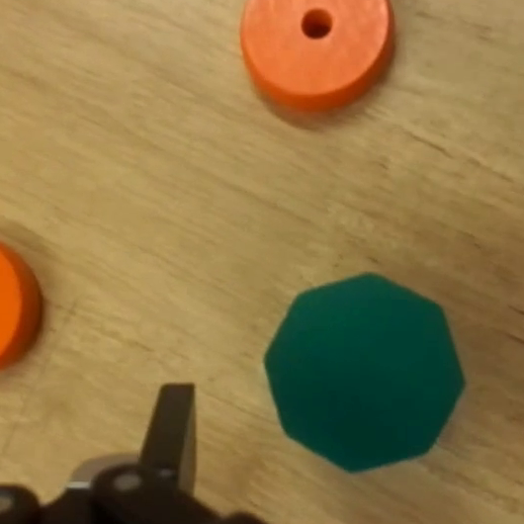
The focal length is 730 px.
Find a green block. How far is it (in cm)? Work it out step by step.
Location: (365, 372)
Opposite edges: (338, 281), (390, 463)
Span in pixels = √((390 - 338)² + (463 - 281)²) = 189 px
Actual span ≈ 3.7 cm
Distance from the camera = focal length × actual span / span in pixels = 730 × 3.7 / 189 = 14.3 cm
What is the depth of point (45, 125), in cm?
19.5
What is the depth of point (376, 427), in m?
0.139
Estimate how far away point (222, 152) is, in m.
0.186
